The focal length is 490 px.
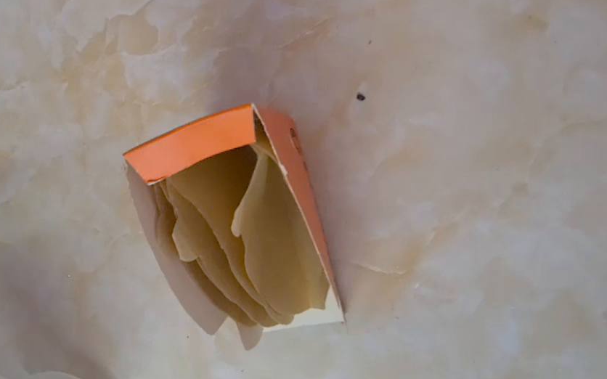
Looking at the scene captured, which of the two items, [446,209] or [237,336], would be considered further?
[237,336]

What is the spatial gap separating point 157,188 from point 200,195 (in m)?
0.016

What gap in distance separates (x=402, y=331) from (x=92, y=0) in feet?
0.852

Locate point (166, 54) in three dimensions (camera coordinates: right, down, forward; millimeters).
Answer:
(-84, -78, 283)

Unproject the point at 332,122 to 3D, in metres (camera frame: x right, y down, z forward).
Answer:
(0.013, -0.035, 0.275)

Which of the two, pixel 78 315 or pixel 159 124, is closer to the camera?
pixel 159 124

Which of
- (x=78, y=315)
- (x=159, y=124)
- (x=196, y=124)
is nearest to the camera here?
(x=196, y=124)

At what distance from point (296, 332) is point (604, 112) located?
18.2 centimetres

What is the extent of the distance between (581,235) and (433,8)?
123 mm

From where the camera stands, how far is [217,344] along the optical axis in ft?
0.993

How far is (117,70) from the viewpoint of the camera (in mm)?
289

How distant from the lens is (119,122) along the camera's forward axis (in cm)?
29.3

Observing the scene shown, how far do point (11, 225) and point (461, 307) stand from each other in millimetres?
289

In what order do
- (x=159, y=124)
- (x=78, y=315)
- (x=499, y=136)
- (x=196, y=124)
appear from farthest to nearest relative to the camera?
(x=78, y=315) > (x=159, y=124) > (x=499, y=136) > (x=196, y=124)

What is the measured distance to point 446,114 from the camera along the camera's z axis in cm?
26.7

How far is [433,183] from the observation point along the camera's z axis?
10.73 inches

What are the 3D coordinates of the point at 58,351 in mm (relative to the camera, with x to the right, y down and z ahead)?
(-173, 108, 323)

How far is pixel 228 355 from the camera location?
30.3 centimetres

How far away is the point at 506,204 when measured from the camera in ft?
0.884

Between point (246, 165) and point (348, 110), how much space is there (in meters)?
0.107

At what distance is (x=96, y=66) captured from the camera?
0.291 meters

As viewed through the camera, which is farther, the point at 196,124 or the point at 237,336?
the point at 237,336

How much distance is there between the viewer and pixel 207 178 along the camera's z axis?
17.7 cm
